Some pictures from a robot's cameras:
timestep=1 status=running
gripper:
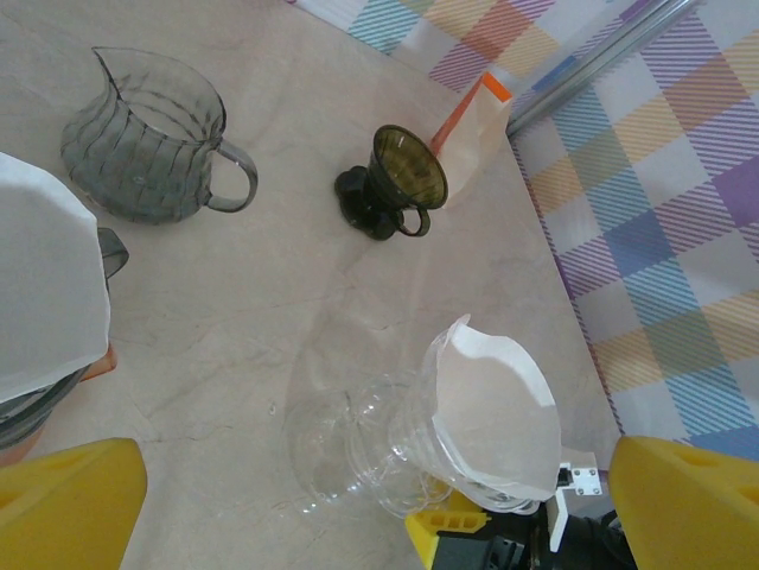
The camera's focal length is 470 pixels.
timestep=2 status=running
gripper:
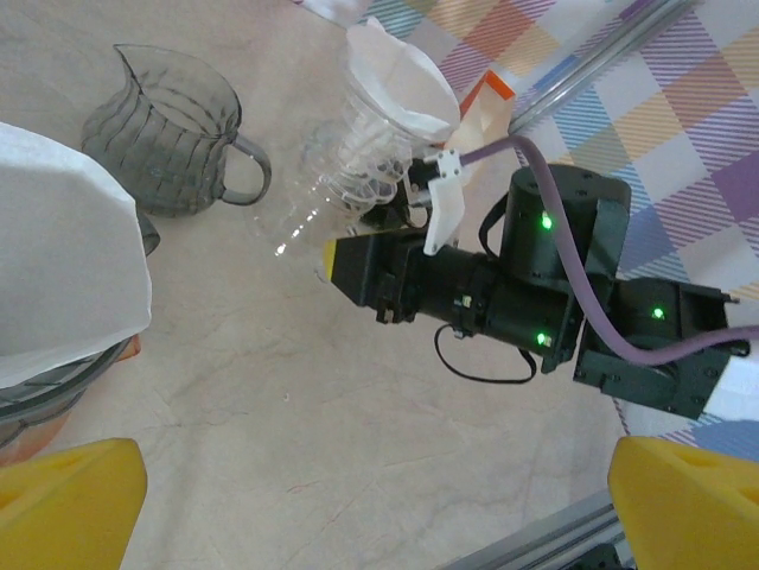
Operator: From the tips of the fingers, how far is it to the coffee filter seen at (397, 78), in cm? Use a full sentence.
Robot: The Euclidean distance from the gripper fingertips to the coffee filter seen at (397, 78) is 32.8 centimeters.
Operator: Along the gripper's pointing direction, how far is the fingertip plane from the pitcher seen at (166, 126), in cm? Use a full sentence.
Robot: Along the tool axis, the pitcher seen at (166, 126) sits beyond the tool tip by 26.1 centimeters.
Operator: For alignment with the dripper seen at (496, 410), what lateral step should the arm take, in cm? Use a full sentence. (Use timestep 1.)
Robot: Taken left-right from the claw, the dripper seen at (496, 410) is located 7.3 centimeters to the right.
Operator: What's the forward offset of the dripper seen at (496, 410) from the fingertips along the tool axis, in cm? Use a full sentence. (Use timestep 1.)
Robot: Depth-wise, along the approach, the dripper seen at (496, 410) lies in front of the fingers by 14.7 centimeters.
